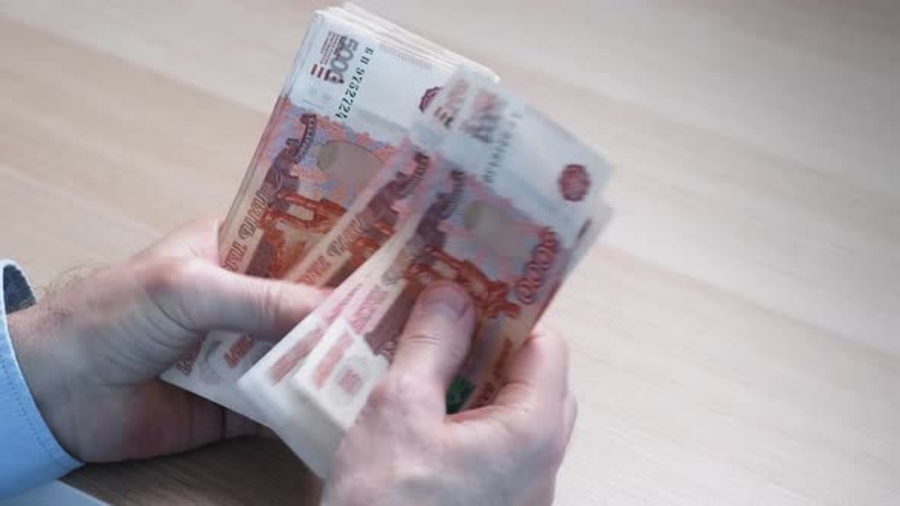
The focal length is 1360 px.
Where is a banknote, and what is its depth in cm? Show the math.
Location: (318, 163)
Opposite edges: (189, 389), (394, 26)
Size in the image = sqrt((394 - 189)^2 + (389 - 26)^2) = 417 px
Physical size: about 15.4 cm
Distance = focal length * physical size / size in the image = 1360 * 15.4 / 417 = 50.2 cm
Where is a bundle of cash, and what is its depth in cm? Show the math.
Location: (424, 235)
Opposite edges: (275, 430), (559, 125)
Size in the image = sqrt((559 - 275)^2 + (430 - 125)^2) = 417 px
Physical size: about 14.3 cm
Distance = focal length * physical size / size in the image = 1360 * 14.3 / 417 = 46.6 cm
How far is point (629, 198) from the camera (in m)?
0.62
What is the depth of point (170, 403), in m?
0.50
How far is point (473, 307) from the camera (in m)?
0.47
